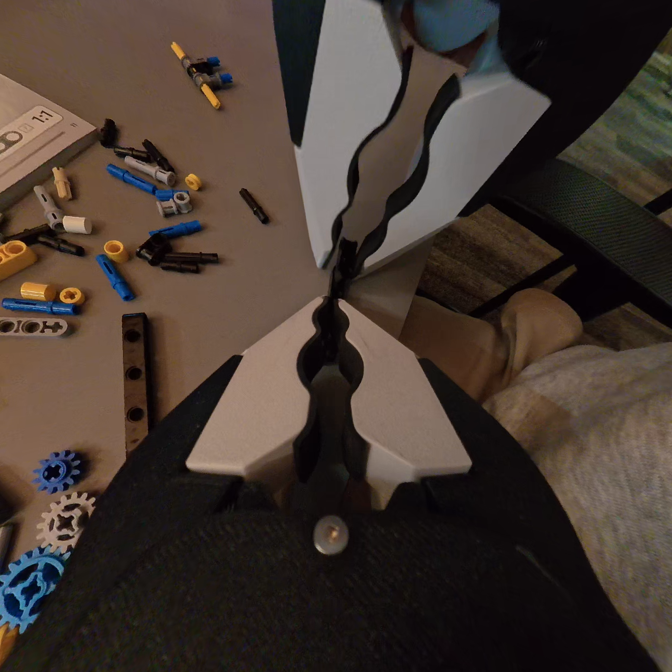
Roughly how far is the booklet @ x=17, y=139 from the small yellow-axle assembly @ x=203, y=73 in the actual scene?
about 11.1 cm

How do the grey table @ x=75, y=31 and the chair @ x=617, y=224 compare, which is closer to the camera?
the grey table

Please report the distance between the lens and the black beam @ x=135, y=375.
about 12.4 cm

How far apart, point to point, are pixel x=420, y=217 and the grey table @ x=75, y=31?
about 24.3 cm

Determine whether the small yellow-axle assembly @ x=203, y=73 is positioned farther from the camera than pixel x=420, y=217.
yes

